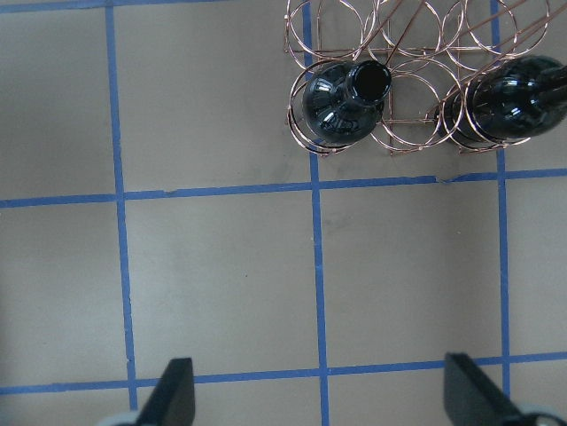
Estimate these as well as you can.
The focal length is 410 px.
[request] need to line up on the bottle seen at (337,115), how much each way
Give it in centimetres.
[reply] right: 3.1, up: 11.7
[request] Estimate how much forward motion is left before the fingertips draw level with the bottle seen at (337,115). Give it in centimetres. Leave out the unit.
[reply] 19.3
